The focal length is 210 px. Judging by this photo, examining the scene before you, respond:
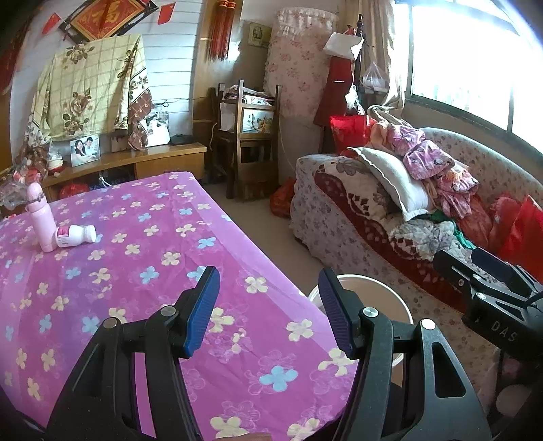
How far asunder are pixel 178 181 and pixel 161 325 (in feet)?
2.337

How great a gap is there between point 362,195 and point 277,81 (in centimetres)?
130.4

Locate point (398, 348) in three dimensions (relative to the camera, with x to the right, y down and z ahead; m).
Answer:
(0.053, 0.051, 0.061)

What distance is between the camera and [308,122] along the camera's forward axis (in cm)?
158.8

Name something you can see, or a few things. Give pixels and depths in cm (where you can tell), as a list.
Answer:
- upright pink flask (40, 217)
- purple flowered tablecloth (135, 271): 31.4 cm
- small white bottle (74, 235)

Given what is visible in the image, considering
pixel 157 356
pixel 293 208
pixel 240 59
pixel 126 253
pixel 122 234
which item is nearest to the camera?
pixel 157 356

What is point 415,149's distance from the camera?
0.768 m

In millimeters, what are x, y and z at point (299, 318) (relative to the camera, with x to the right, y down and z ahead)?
(45, 141, 281)

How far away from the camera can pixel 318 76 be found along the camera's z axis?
1.371 metres

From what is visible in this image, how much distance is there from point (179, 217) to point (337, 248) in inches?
26.97

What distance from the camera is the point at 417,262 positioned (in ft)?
1.803

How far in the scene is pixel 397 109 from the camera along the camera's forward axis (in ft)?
3.889

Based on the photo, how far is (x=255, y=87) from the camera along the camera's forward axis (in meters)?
1.692

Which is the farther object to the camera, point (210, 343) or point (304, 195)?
point (304, 195)

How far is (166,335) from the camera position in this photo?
62 mm

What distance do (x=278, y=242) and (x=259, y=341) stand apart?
0.957 meters

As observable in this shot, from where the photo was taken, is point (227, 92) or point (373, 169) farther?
point (227, 92)

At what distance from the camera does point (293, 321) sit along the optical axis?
276mm
